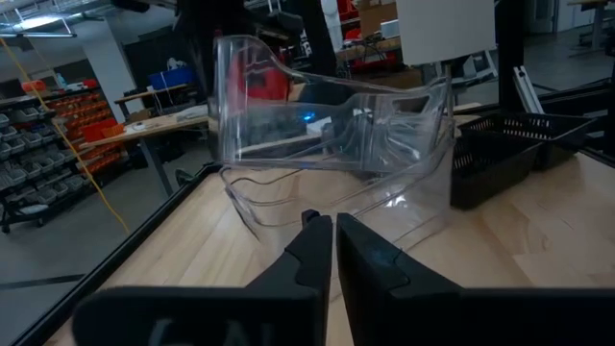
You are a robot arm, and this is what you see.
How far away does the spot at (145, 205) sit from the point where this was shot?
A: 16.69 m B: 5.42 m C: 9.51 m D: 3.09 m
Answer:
D
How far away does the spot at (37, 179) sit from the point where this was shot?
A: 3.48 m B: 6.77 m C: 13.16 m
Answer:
A
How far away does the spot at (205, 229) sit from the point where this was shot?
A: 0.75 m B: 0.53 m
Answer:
B
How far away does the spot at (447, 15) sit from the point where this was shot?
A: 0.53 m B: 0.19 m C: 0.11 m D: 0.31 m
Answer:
A
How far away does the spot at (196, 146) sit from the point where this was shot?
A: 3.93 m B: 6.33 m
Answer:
A
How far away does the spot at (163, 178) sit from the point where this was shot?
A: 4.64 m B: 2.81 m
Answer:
B
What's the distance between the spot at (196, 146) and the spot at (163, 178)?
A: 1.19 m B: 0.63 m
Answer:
A
